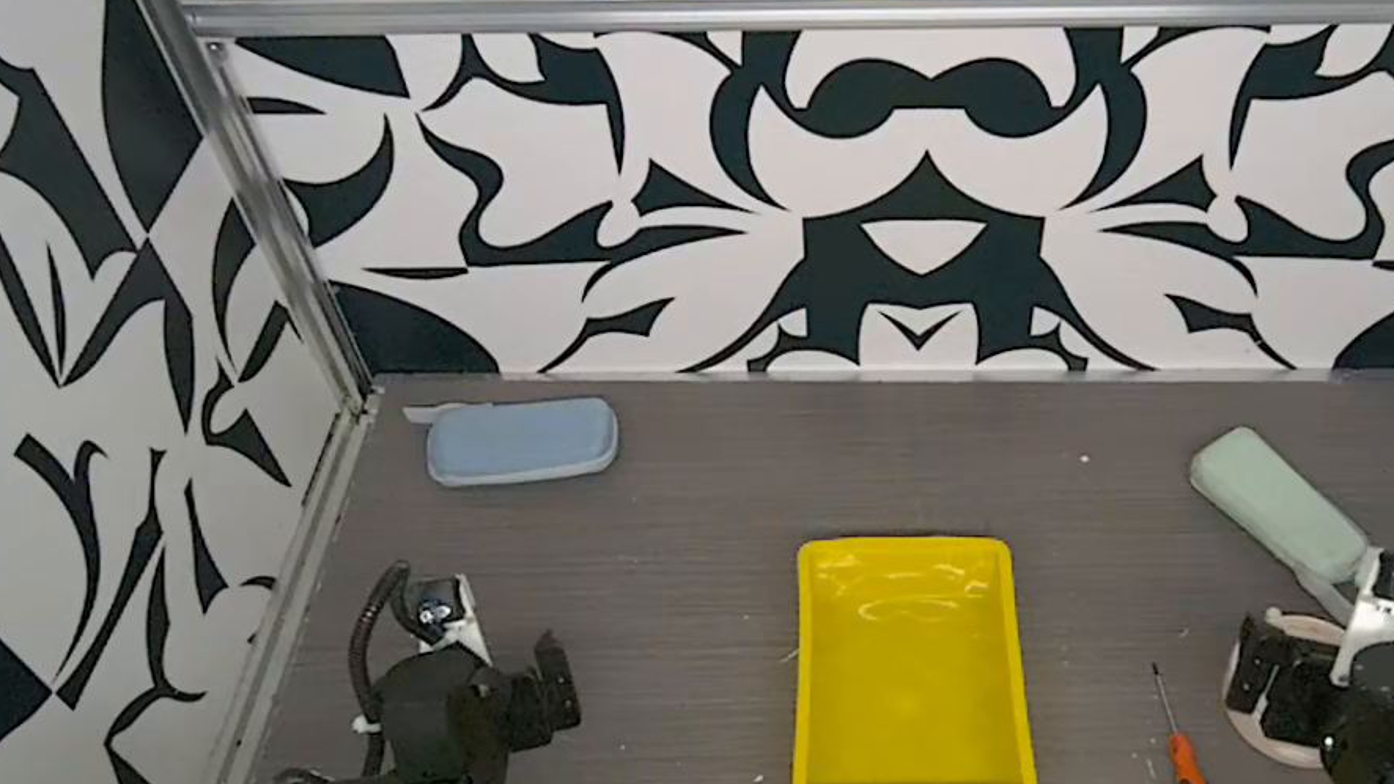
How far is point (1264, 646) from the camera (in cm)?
77.9
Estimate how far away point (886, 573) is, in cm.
106.1
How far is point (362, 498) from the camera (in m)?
1.19
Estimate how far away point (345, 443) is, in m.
1.25
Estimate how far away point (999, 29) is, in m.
0.99
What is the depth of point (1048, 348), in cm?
125.4
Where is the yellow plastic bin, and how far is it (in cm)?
(911, 710), 100.4 cm
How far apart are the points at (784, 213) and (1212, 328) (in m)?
0.46
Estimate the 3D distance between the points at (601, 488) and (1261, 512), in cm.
61.9
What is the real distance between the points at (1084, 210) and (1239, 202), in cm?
14.5
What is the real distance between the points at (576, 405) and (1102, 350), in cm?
54.5
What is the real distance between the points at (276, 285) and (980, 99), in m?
0.69
